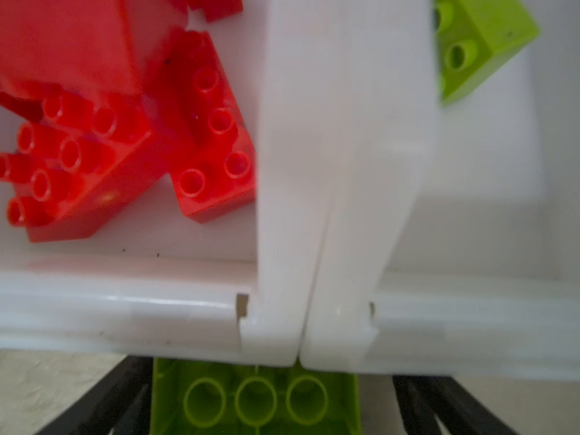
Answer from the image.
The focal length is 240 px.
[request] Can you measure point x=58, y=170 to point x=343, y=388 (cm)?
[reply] 11.1 cm
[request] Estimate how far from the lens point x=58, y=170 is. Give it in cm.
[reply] 7.3 cm
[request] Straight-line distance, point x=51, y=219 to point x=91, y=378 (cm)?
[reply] 6.2 cm
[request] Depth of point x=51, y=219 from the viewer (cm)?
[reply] 7.5 cm
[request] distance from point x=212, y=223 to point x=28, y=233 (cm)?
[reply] 5.8 cm
